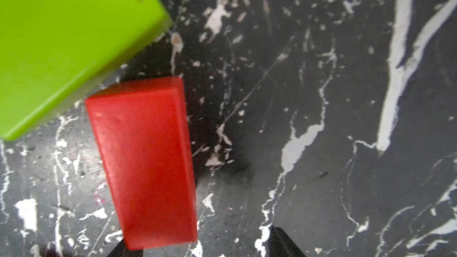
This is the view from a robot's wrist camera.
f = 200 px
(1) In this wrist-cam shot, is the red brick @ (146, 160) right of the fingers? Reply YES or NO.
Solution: NO
